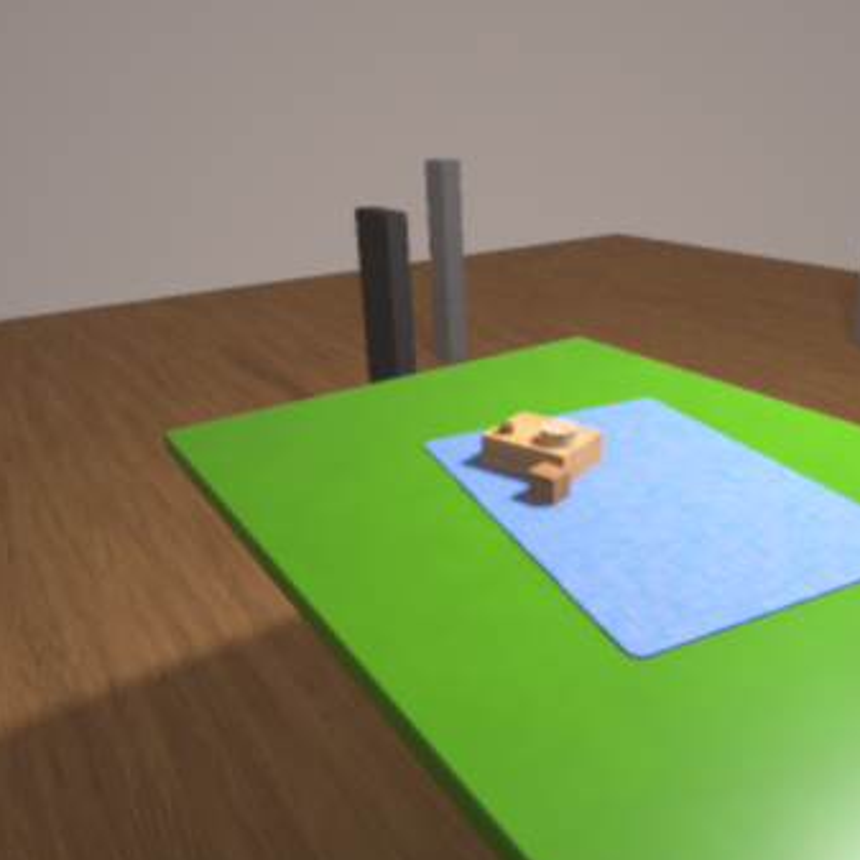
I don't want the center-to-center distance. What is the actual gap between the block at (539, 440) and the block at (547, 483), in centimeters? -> 1 centimeter
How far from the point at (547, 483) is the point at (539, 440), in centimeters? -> 8 centimeters
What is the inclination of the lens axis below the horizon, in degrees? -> 22°
